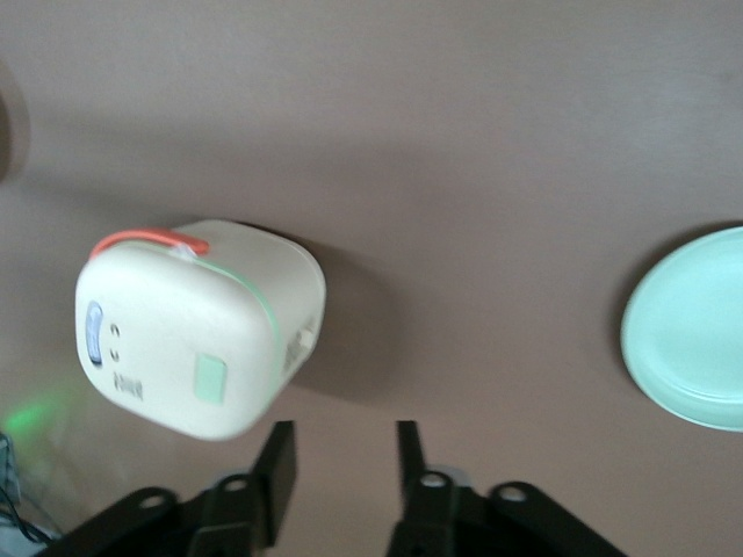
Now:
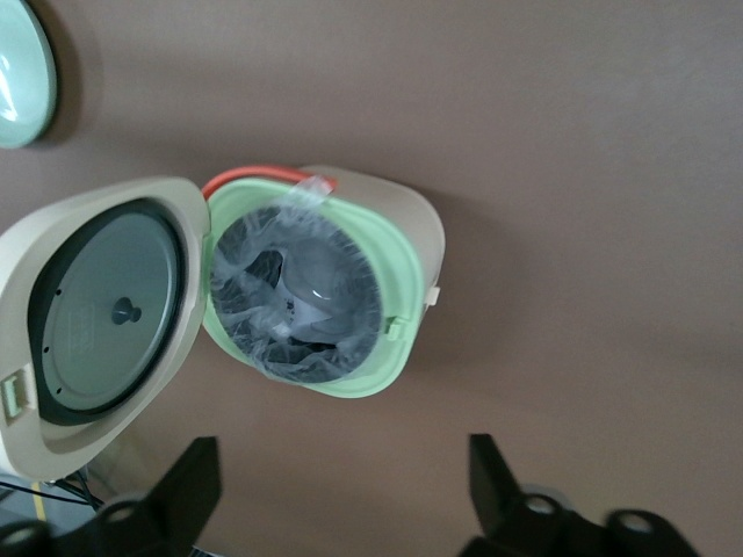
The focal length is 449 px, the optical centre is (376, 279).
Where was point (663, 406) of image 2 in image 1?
[520, 432]
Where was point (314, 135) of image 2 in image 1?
[217, 190]
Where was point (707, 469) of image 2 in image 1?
[559, 486]
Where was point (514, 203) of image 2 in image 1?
[386, 255]
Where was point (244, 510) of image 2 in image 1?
hidden
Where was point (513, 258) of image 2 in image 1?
[388, 301]
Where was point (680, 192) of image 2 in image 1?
[517, 249]
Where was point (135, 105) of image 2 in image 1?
[60, 155]
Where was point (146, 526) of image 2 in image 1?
on the gripper
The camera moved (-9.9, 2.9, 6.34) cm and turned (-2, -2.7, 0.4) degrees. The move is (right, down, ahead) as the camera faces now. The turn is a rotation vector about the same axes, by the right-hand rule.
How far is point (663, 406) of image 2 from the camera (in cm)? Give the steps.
Match in image 1: (520, 432)
Lens distortion: small
With the camera's turn undone = (520, 432) rotated by (2, 2.7, -0.4) degrees = (543, 416)
Parallax in x = 543 - 663 = -120 px
Pixels from centre = 543 - 376 = 167 px
Depth = (focal length · move right - pixels from centre · move ahead) / parallax = (449 · (-9.9) - 167 · 6.34) / (-120) = (-4445.1 - 1058.78) / (-120) = -5503.88 / (-120) = 45.9 cm
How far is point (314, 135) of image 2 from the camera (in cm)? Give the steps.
Match in image 1: (217, 190)
Lens distortion: small
With the camera's turn undone = (217, 190) rotated by (2, 2.7, -0.4) degrees = (239, 176)
Parallax in x = 239 - 314 = -75 px
Pixels from centre = 239 - 376 = -137 px
Depth = (focal length · move right - pixels from centre · move ahead) / parallax = (449 · (-9.9) - (-137) · 6.34) / (-75) = (-4445.1 - (-868.58)) / (-75) = -3576.52 / (-75) = 47.7 cm
